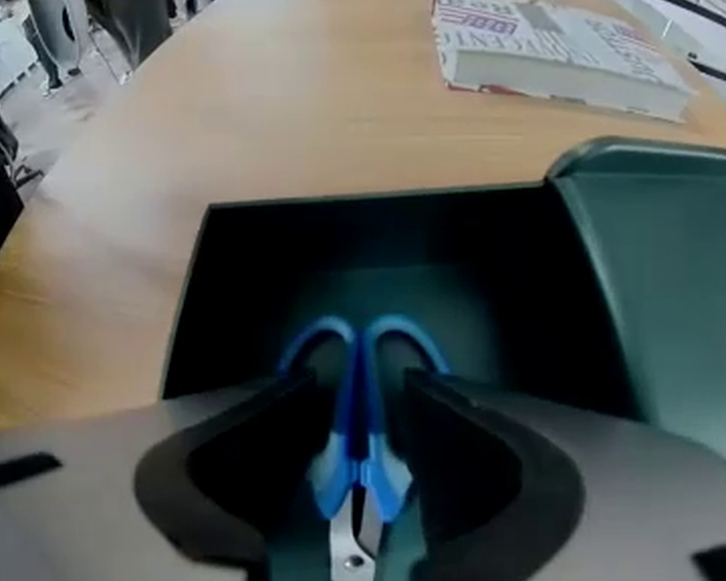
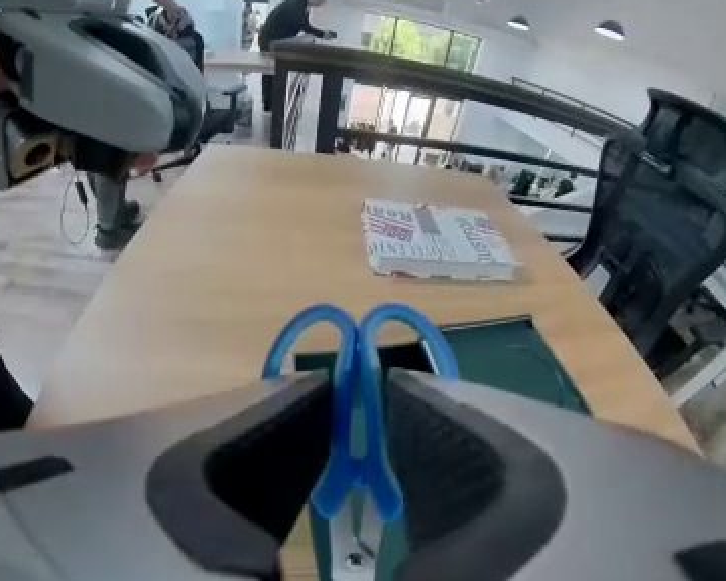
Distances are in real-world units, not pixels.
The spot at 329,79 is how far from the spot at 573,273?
Approximately 77.9cm.
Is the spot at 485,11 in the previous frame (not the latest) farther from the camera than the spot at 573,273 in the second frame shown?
Nope.
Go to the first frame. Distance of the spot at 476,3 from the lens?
Approximately 21.4cm.
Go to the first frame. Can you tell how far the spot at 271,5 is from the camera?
Approximately 32.0cm.
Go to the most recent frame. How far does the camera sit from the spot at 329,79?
Approximately 71.0cm.
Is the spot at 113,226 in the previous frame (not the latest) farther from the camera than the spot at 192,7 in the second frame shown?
Nope.
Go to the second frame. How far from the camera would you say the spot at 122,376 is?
Approximately 26.8cm.
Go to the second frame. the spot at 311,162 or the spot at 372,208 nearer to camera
The spot at 372,208.
